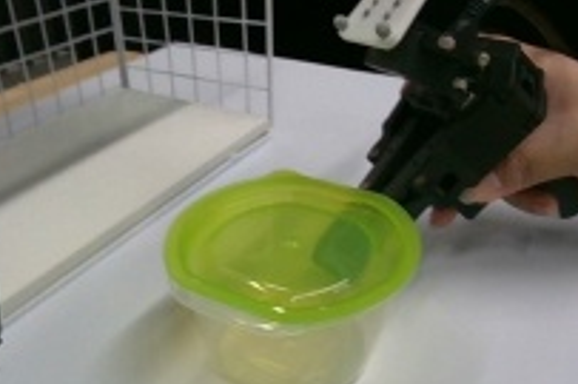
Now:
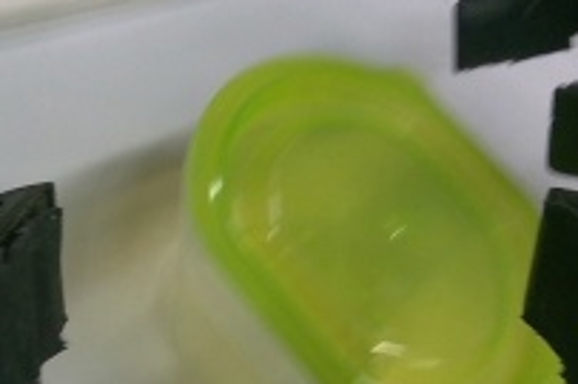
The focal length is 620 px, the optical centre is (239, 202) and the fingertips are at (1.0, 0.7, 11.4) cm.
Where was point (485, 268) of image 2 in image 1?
[356, 238]
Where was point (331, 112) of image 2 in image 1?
[241, 208]
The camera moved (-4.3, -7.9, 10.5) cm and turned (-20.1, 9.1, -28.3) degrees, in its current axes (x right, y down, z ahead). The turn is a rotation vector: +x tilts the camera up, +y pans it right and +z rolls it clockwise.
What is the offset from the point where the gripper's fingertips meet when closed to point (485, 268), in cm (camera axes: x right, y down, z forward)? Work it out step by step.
Match in image 1: (356, 238)
Lens distortion: small
With the camera's turn undone = (356, 238) rotated by (20.1, -9.1, 28.3) degrees = (283, 54)
Shift in y = 54 - 268 = -214 px
Pixels from centre = 54 - 202 = -148 px
Depth = (focal length × move down - pixels from centre × move ahead) / shift = (620 × (-7.9) - (-148) × 10.5) / (-214) = (-4898 - (-1554)) / (-214) = -3344 / (-214) = 15.6 cm
Right of the camera = (x - centre x) × depth / focal length = (485 - 239) × 15.6 / 620 = 6.2 cm
Down from the camera = (y - centre y) × depth / focal length = (268 - 202) × 15.6 / 620 = 1.7 cm
From the fingertips = (right, down, depth) - fingertips = (6.2, 1.7, 15.6) - (1.0, 0.7, 11.4) = (5.2, 1.0, 4.2) cm
If I closed now, would that point be between the fingertips? no
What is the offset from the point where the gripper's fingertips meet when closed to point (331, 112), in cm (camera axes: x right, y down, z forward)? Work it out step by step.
Match in image 1: (241, 208)
Lens distortion: small
With the camera's turn undone = (241, 208) rotated by (20.1, -9.1, 28.3) degrees = (195, -35)
Shift in y = -35 - 112 = -147 px
Pixels from centre = -35 - 202 = -237 px
Depth = (focal length × move down - pixels from centre × move ahead) / shift = (620 × (-7.9) - (-237) × 10.5) / (-147) = (-4898 - (-2488.5)) / (-147) = -2409.5 / (-147) = 16.4 cm
Right of the camera = (x - centre x) × depth / focal length = (331 - 239) × 16.4 / 620 = 2.4 cm
Down from the camera = (y - centre y) × depth / focal length = (112 - 202) × 16.4 / 620 = -2.4 cm
From the fingertips = (right, down, depth) - fingertips = (2.4, -2.4, 16.4) - (1.0, 0.7, 11.4) = (1.4, -3.1, 5.0) cm
If I closed now, would that point be between the fingertips? no
